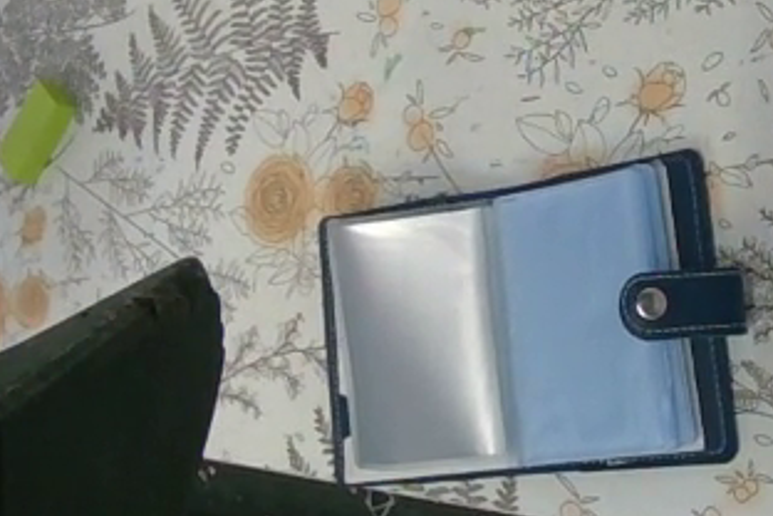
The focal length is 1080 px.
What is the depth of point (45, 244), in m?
0.548
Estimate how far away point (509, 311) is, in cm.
38.3
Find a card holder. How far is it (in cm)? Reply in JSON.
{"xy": [504, 363], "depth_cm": 38.1}
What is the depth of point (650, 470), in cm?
36.1
